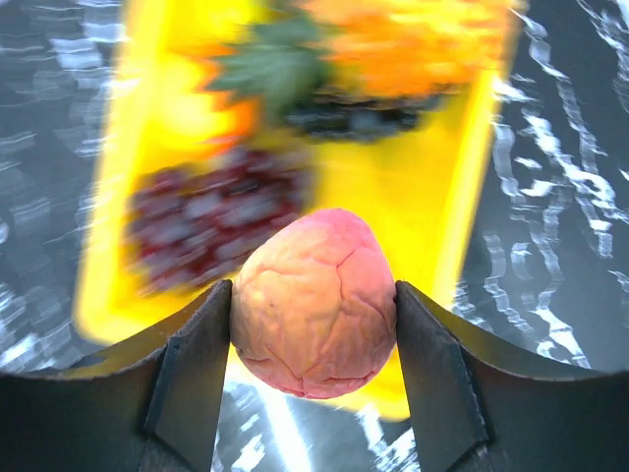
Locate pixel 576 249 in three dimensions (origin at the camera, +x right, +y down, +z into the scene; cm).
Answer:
(19.0, 0.7, 28.0)

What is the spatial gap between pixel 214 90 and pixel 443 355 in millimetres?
222

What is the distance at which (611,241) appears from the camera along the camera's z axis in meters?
0.277

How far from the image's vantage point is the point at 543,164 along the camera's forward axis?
28.1 centimetres

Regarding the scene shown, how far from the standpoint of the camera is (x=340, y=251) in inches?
4.82

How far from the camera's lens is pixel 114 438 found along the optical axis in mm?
45

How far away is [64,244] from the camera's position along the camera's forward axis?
0.344 meters

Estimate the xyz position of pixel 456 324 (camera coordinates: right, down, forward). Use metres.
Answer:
(0.034, 0.021, 0.095)

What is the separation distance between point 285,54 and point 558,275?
24.6 centimetres

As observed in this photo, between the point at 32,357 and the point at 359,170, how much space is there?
0.342 metres

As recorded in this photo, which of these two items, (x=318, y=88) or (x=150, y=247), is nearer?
(x=318, y=88)

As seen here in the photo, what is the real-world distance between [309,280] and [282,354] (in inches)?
0.92

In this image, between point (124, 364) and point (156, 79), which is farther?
point (156, 79)

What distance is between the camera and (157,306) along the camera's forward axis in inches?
11.87

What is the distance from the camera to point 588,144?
0.277 metres

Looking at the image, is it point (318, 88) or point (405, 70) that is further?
point (318, 88)

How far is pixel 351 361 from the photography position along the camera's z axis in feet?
0.380

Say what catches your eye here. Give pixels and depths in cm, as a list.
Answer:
- pink glossy toy peach (314, 300): 11.4 cm
